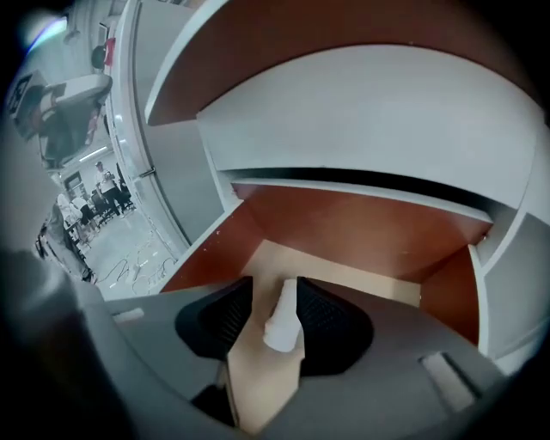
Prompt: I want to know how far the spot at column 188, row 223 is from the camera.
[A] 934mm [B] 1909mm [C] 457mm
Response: [C]

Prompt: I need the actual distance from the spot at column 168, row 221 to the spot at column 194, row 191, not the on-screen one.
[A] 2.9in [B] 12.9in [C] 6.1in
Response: [C]

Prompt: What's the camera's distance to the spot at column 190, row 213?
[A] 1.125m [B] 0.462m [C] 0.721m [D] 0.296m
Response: [B]

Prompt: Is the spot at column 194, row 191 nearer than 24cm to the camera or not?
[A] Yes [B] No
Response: [B]

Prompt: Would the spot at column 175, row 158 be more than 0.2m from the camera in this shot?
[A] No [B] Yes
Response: [B]

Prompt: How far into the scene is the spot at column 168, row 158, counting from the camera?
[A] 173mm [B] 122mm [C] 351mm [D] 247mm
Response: [C]

